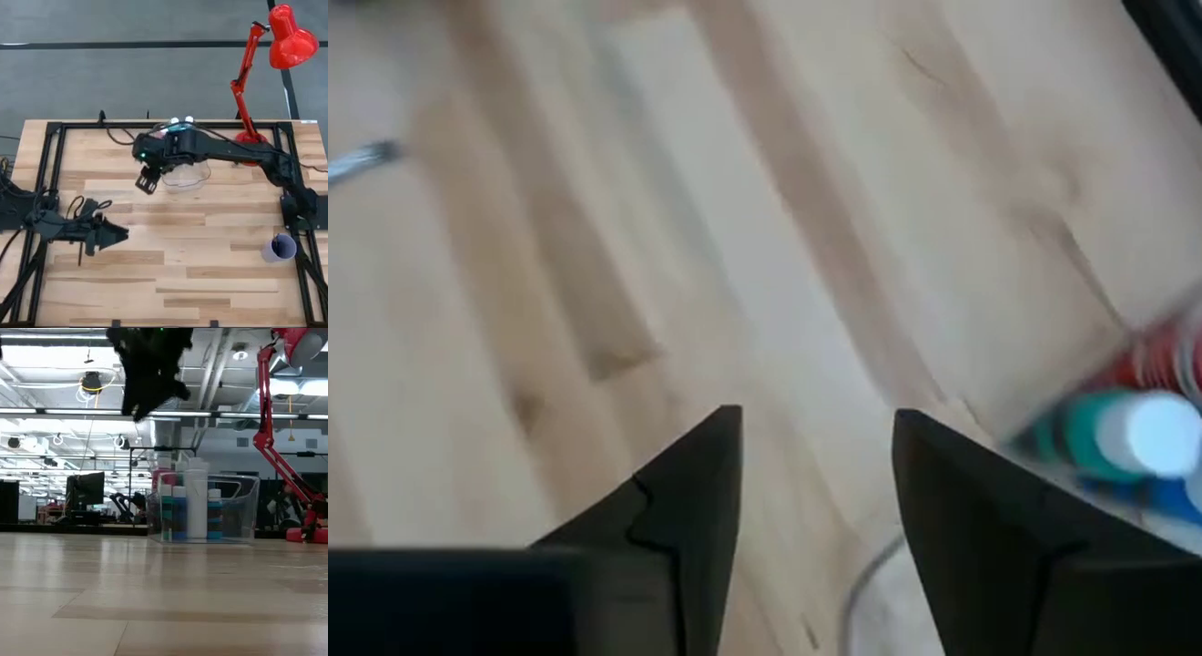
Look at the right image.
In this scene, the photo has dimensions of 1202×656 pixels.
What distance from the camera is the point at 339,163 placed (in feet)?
1.08

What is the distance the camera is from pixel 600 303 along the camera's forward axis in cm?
31.3

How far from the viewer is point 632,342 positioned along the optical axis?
309 millimetres

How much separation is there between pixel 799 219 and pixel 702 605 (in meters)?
0.26

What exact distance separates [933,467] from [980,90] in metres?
0.30

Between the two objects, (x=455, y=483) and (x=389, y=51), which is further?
(x=389, y=51)

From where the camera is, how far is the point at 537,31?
34.1 cm

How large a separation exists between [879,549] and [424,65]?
36.6 centimetres

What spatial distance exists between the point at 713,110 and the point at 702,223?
0.217 feet

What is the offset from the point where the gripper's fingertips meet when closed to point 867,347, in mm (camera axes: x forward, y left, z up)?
(197, -43, 9)

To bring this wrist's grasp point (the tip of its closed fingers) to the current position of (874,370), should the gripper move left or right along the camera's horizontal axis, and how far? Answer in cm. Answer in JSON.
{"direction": "right", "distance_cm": 4.6}

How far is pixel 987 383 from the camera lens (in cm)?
30.2

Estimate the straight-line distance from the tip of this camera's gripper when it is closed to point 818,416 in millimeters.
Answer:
194

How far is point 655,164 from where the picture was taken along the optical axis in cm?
32.6

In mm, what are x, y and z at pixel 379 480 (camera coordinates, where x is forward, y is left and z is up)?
(299, 196, -78)

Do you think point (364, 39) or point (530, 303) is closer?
point (530, 303)

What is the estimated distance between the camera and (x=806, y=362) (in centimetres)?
30.6

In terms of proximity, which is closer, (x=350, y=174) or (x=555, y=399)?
(x=555, y=399)

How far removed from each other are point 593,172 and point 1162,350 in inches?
11.58

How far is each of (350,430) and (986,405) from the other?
1.074 ft

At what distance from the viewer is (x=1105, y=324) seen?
1.003 ft

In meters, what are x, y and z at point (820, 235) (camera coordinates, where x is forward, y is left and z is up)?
(0.317, -0.030, 0.049)

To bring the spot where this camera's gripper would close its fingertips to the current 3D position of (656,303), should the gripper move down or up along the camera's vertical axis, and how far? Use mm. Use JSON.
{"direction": "up", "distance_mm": 32}

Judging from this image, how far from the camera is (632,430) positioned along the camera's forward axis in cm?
30.1

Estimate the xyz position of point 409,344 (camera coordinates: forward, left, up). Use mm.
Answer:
(311, 188, -9)
